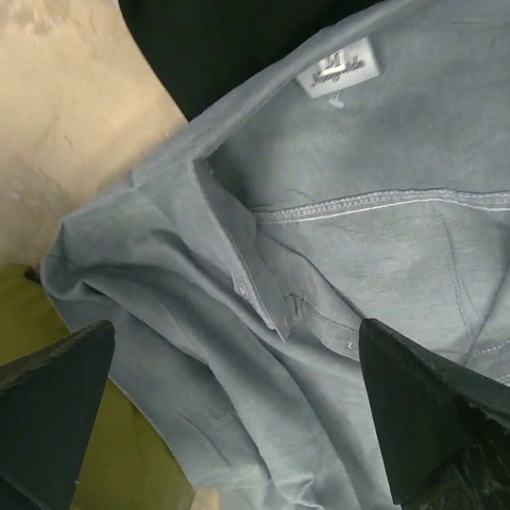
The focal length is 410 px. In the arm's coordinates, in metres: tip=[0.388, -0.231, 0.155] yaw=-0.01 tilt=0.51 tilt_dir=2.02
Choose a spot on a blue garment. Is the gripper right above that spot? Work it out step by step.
Blue garment: pixel (419, 201)
Spot straight below the gripper: (287, 233)
Offset right in the picture: about 0.070 m
Offset up in the picture: about 0.029 m
Picture right, in the arm's axes = (cos(yaw), sin(yaw)) = (cos(-0.01), sin(-0.01)) = (1.000, -0.010)
Picture up, in the arm's axes = (-sin(yaw), cos(yaw)) = (0.010, 1.000)
Move = offset right * picture right + offset up * picture up = 0.070 * (1.000, -0.010) + 0.029 * (0.010, 1.000) = (0.070, 0.028) m
New position = tip + move = (0.388, -0.231) + (0.070, 0.028) = (0.458, -0.203) m
Length of the move = sqrt(0.070^2 + 0.028^2) = 0.075 m
Lined up (within 0.02 m)? 0.075 >= 0.02, so no
